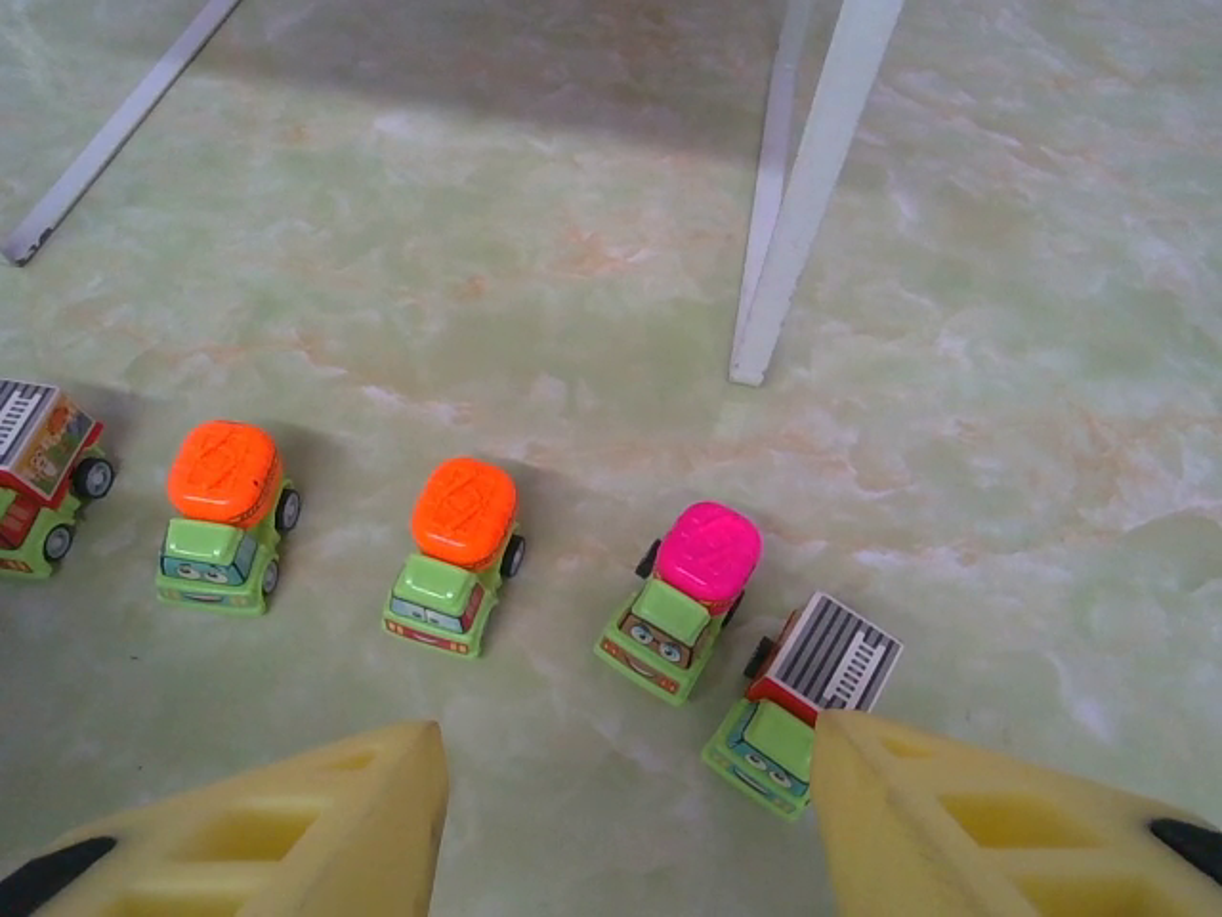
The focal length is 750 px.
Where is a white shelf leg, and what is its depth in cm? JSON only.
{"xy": [860, 42], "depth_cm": 15.8}
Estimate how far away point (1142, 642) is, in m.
0.233
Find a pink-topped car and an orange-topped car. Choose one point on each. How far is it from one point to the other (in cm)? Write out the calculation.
Pink-topped car: at (659, 639), depth ~ 19.8 cm
Orange-topped car: at (464, 524), depth ~ 20.2 cm
Offset across the image ~ 6.1 cm
Depth offset = 20.2 - 19.8 = 0.4 cm
Distance = sqrt(offset across the image**2 + depth offset**2) = sqrt(6.1**2 + 0.4**2) = 6.1 cm
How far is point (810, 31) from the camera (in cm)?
39.3
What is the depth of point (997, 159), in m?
0.349
